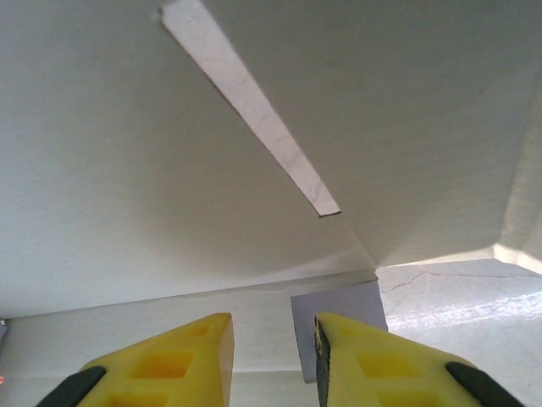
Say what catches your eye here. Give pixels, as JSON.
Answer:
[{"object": "white wall", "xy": [127, 186]}]

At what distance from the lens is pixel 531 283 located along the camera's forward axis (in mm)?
193

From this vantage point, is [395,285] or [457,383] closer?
[457,383]

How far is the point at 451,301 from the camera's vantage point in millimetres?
222

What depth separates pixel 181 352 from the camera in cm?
7.1

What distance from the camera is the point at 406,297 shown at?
0.784ft

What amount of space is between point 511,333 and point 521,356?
0.016 m

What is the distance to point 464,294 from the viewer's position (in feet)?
0.708

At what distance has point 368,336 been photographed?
74mm

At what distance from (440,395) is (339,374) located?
17mm

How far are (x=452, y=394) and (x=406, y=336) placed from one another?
0.217 metres

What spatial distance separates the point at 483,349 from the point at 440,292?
0.046 meters

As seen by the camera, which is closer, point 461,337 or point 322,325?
point 322,325

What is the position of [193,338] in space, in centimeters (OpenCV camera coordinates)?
(-1.7, 3.0, 7.5)

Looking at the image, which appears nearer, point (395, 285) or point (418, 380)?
point (418, 380)

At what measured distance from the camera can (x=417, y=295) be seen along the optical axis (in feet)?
0.768

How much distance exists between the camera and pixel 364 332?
0.251ft

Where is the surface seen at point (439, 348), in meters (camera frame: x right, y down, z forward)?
(0.123, 0.102, 0.235)
